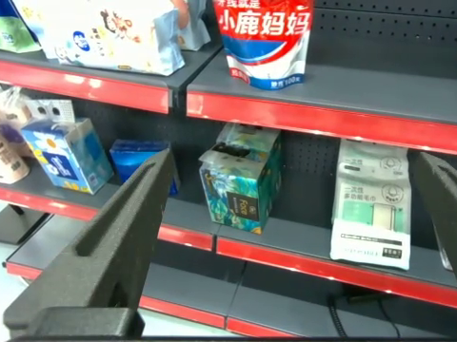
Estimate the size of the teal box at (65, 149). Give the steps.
Real size ≈ 19.5 cm
Endpoints: (53, 121), (85, 192)
Size in pixels = √((85 − 53)² + (192 − 121)²) = 78 px
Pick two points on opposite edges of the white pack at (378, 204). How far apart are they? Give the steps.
Real size ≈ 17.6 cm
Endpoints: (334, 200), (411, 208)
Size in pixels = √((411 − 334)² + (208 − 200)²) = 77 px
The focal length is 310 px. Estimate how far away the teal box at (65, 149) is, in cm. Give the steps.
Depth = focal length × real size ÷ size in pixels = 310 × 19.5 ÷ 78 = 77.5 cm
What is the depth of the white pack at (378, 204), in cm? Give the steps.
Depth = focal length × real size ÷ size in pixels = 310 × 17.6 ÷ 77 = 70.9 cm
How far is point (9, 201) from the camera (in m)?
0.870
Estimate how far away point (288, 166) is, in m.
0.902
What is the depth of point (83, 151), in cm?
77.9
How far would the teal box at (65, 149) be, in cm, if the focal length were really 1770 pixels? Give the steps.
Depth = focal length × real size ÷ size in pixels = 1770 × 19.5 ÷ 78 = 442.5 cm
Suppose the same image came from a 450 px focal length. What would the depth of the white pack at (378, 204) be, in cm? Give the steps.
Depth = focal length × real size ÷ size in pixels = 450 × 17.6 ÷ 77 = 102.9 cm
